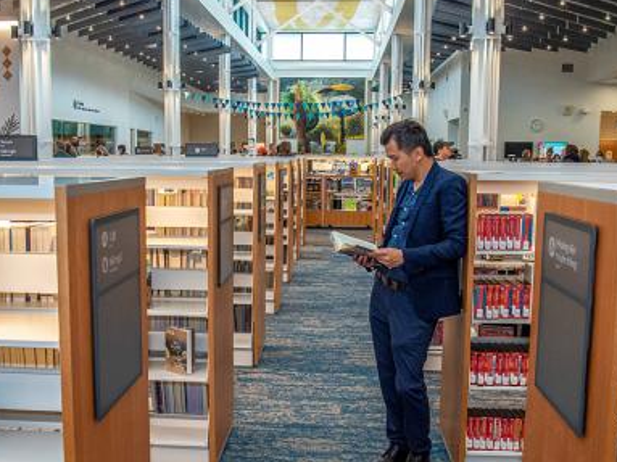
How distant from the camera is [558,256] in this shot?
8.23ft

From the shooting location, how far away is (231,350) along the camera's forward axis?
4619 mm

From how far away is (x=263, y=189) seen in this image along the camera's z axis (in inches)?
237

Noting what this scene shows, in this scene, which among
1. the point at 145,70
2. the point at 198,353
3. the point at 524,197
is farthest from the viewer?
the point at 145,70

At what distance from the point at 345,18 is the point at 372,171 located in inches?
737

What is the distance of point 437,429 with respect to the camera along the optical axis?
476 centimetres

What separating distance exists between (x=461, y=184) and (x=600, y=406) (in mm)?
1581

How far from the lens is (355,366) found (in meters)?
6.15

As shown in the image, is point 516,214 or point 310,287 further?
point 310,287

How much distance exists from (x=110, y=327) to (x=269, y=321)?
5.56 m

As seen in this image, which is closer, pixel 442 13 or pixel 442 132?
pixel 442 13

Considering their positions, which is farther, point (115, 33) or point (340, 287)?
point (115, 33)

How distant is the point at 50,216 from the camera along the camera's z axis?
9.56 feet

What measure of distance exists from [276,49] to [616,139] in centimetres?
1773

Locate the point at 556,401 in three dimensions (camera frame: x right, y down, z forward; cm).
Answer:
(83, 57, 251)

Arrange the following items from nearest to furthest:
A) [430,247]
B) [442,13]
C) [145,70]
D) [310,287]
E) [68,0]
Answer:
[430,247], [310,287], [68,0], [442,13], [145,70]

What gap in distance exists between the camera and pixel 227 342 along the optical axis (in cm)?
442

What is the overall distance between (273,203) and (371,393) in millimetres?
3448

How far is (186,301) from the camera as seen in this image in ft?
15.4

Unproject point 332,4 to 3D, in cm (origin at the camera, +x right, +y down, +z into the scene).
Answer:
(99, -932, 3053)

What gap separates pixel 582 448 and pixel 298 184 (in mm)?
10485

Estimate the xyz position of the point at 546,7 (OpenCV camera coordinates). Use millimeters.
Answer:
(5497, -5165, 17289)

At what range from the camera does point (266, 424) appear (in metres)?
4.78
